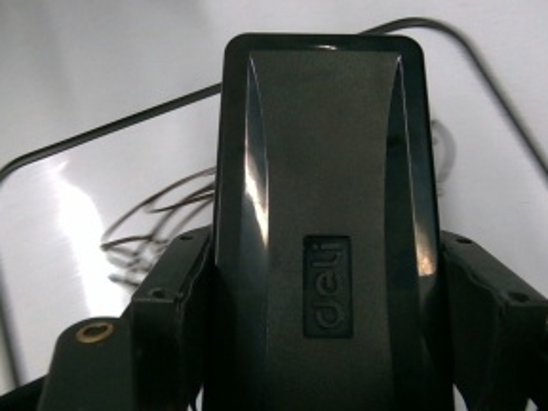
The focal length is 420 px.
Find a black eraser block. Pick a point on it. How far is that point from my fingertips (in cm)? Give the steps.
Where the fingertips would meet: at (309, 250), depth ≈ 11.2 cm
Black eraser block: at (322, 255), depth ≈ 7.9 cm
Ahead = object depth − fingertip depth = 7.9 − 11.2 = -3.3 cm
Right of the fingertips ≈ 0.0 cm
Down from the fingertips ≈ -0.1 cm
Total distance = √(ahead² + right² + down²) = √((-3.3)² + 0.0² + (-0.1)²) = 3.3 cm
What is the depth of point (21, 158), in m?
0.127
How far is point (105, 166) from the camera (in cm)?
12.6
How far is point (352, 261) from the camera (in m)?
0.078
